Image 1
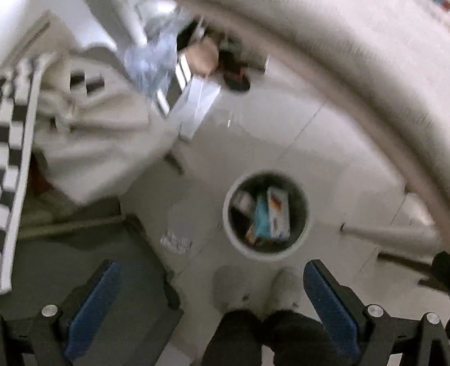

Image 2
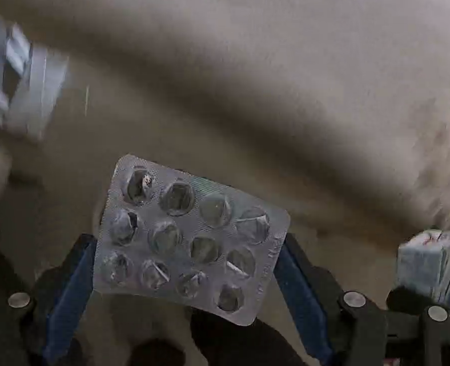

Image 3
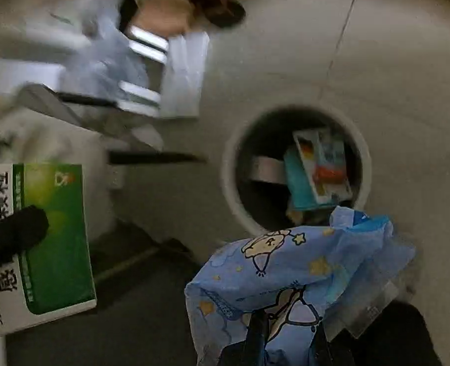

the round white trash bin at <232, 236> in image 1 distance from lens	60.4 cm
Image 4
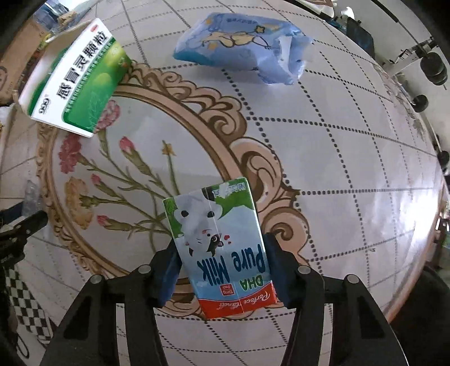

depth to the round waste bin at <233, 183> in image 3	53.2 cm
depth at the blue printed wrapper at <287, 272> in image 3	11.2 cm
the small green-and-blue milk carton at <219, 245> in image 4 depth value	9.0 cm
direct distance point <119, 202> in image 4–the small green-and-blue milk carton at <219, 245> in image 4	10.6 cm
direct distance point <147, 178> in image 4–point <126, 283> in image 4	9.7 cm
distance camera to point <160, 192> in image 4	14.0 cm
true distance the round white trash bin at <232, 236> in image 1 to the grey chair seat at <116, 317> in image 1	35.5 cm
